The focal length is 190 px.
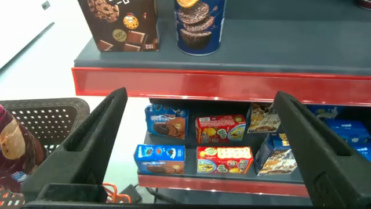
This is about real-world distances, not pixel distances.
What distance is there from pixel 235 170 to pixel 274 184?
0.361 feet

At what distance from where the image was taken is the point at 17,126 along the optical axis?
231 mm

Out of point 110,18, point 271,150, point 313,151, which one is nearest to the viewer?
point 313,151

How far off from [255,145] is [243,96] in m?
0.37

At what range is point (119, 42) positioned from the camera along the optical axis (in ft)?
0.74

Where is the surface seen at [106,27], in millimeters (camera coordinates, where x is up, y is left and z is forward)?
(89, 89, 212)

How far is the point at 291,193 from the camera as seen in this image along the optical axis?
0.51m

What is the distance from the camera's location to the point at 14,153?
0.23 metres

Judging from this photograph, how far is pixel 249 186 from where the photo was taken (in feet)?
1.66

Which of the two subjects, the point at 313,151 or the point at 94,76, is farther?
the point at 94,76

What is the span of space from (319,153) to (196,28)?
0.556 feet

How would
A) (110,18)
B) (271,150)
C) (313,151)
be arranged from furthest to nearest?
(271,150) > (110,18) > (313,151)

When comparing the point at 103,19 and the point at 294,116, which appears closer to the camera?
the point at 294,116

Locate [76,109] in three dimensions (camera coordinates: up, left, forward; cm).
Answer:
(-0.5, 14.8, 25.6)

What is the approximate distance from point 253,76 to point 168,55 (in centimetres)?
10.3

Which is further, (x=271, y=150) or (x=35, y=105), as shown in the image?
(x=271, y=150)

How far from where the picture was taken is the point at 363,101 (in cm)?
22.1

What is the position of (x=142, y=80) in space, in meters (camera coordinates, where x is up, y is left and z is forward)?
(0.030, 0.051, 0.227)

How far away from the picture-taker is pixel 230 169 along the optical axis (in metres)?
0.49

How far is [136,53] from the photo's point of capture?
9.15 inches

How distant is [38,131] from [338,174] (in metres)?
0.34

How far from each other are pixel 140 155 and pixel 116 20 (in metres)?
0.34

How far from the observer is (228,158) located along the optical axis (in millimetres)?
458
